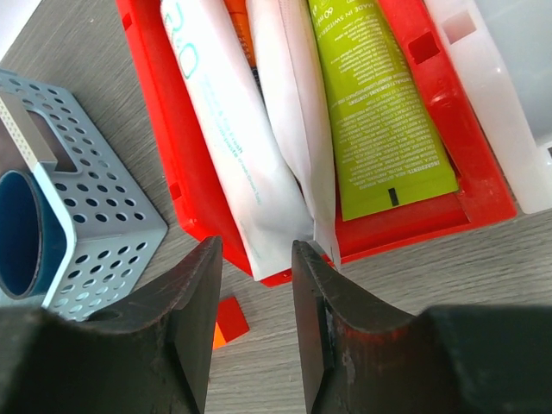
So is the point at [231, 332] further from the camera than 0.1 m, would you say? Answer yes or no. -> yes
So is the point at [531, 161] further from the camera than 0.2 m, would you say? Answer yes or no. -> no
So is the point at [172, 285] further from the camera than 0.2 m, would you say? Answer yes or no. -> no
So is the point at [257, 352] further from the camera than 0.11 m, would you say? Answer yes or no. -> yes
